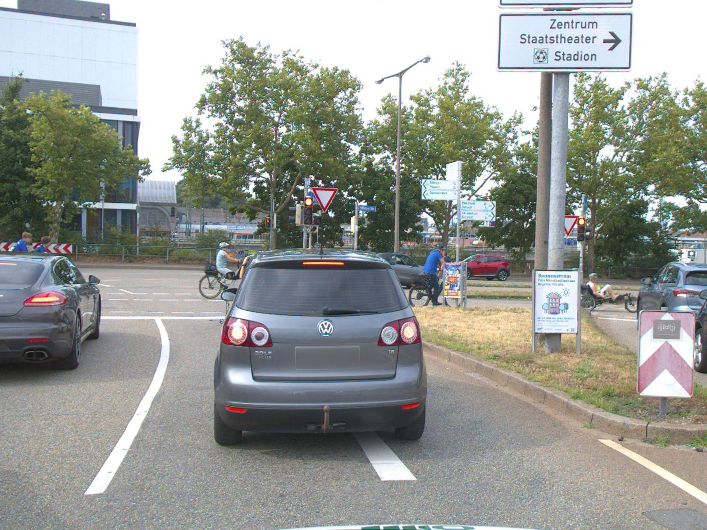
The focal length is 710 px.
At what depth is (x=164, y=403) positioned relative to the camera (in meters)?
7.26

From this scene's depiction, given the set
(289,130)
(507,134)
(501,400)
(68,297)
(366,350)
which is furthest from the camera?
(507,134)

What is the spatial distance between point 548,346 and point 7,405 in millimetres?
7108

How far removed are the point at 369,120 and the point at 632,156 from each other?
723 inches

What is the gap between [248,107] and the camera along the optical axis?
136ft

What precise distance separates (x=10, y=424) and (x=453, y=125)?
41.0 meters

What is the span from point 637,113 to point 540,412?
47871mm

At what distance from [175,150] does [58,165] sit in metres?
6.48

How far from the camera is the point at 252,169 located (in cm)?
4357

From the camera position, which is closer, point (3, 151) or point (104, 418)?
point (104, 418)

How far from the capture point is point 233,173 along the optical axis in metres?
42.4

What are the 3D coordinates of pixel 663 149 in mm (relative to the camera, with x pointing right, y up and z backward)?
(21782, 7691, -49301)

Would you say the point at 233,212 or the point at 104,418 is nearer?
the point at 104,418

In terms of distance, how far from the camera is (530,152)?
49.5m

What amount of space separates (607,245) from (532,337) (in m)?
44.6

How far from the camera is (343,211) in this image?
155 ft

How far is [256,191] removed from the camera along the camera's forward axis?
46139 millimetres

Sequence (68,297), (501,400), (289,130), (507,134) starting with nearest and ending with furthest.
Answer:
(501,400), (68,297), (289,130), (507,134)

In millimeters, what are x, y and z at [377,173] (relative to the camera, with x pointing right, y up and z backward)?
(1579, 5806, -47603)

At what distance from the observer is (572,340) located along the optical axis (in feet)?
38.8

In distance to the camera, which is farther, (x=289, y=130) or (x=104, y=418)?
(x=289, y=130)

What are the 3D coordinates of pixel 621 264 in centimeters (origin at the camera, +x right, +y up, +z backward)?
(2057, 3, -5401)

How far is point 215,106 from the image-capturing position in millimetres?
41426
